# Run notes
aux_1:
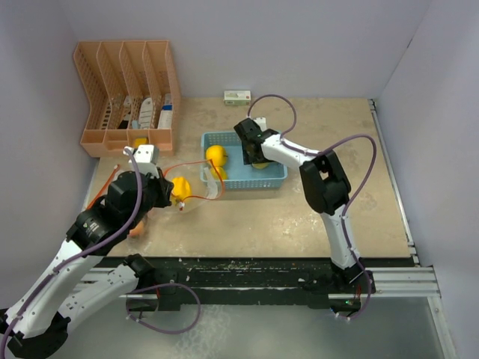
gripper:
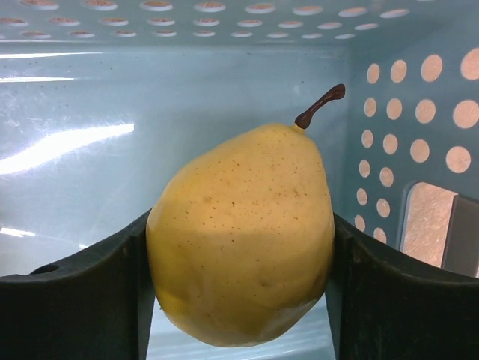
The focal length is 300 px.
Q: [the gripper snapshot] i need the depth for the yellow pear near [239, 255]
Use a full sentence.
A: From the lens, the yellow pear near [239, 255] is about 10 cm away.
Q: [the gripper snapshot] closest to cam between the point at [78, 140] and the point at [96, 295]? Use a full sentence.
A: Out of the point at [78, 140] and the point at [96, 295], closest to the camera is the point at [96, 295].
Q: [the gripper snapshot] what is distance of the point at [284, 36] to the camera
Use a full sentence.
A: The distance between the lens and the point at [284, 36] is 12 cm.
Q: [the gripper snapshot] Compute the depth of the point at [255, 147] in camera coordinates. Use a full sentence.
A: Measured from the camera, the point at [255, 147] is 10 cm away.
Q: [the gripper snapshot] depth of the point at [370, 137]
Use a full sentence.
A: The distance between the lens and the point at [370, 137] is 13 cm.
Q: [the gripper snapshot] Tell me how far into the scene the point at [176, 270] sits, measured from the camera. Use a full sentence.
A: The distance between the camera and the point at [176, 270] comes out to 10 cm.
